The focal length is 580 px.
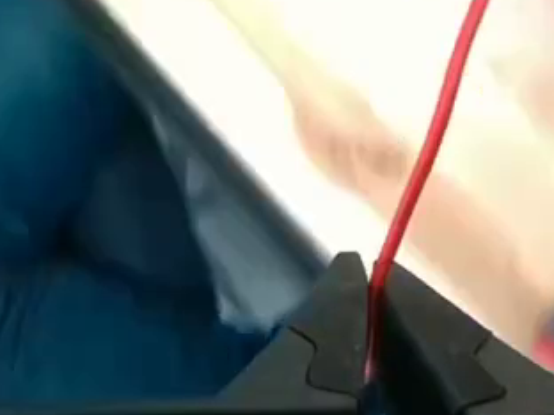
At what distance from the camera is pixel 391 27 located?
0.209 metres

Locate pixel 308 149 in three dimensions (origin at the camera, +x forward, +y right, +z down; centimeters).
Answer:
(23.9, 1.3, -2.4)

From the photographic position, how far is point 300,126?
23.7cm

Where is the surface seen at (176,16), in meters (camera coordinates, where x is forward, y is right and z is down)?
(0.251, -0.043, -0.083)

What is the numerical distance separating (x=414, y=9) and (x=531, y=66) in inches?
1.82

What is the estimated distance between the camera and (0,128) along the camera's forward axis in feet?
1.802

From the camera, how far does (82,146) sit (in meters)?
0.585

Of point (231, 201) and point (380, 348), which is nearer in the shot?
point (380, 348)

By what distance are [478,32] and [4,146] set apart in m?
0.488

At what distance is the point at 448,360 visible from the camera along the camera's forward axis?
0.067 metres

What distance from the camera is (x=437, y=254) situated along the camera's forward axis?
0.223 meters

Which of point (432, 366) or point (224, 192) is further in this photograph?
point (224, 192)

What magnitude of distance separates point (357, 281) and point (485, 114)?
5.25 inches

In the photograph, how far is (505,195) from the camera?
0.206 meters

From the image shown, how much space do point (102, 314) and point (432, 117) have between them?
0.469 meters

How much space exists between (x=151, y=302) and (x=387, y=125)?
45.4 centimetres

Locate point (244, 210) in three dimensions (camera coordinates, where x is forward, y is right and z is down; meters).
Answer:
(0.263, -0.014, 0.001)

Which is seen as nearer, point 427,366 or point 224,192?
point 427,366

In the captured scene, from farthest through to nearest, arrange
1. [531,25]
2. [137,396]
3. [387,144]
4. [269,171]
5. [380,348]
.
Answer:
[137,396]
[269,171]
[387,144]
[531,25]
[380,348]

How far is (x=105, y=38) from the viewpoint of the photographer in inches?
10.66

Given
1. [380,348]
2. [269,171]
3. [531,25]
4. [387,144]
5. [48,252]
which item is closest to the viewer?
[380,348]

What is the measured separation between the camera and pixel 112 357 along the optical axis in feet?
1.875

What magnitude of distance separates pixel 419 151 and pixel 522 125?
38 millimetres
